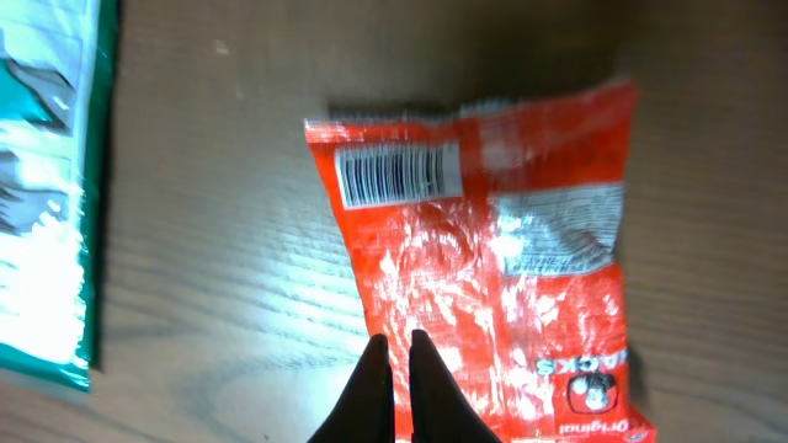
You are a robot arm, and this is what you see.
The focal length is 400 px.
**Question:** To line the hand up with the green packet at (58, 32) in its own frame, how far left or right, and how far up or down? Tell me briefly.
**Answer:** Go 5.0 inches to the left and 2.9 inches up.

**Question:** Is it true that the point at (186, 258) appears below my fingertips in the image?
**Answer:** No.

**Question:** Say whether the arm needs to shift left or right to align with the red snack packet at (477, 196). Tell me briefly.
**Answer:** Hmm, right.

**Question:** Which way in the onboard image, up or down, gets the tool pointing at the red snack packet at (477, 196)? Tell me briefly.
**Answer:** It's up.

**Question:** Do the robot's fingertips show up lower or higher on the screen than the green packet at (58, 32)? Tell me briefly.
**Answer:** In the image, the robot's fingertips appear lower than the green packet at (58, 32).

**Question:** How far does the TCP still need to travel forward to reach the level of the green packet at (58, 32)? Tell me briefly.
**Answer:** 3.7 inches in the pointing direction.

